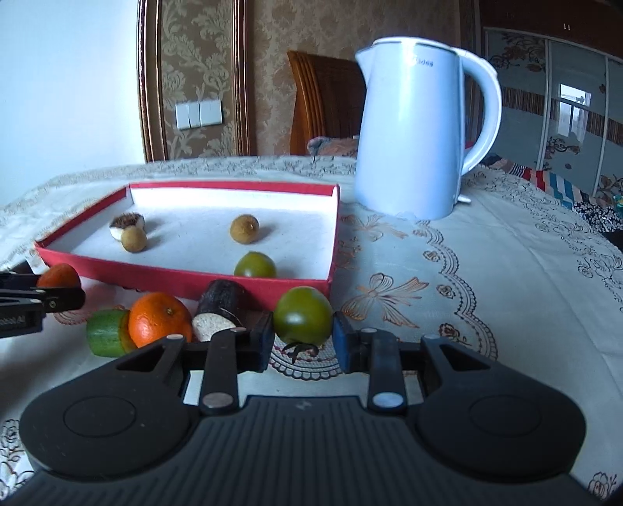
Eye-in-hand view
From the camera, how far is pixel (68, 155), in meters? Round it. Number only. 0.76
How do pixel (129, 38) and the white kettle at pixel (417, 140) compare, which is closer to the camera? white kettle at pixel (417, 140)
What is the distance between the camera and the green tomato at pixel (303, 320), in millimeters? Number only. 130
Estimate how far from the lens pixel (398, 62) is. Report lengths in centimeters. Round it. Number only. 29
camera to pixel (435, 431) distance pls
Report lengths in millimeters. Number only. 43
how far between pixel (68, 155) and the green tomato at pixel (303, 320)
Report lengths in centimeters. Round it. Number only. 111
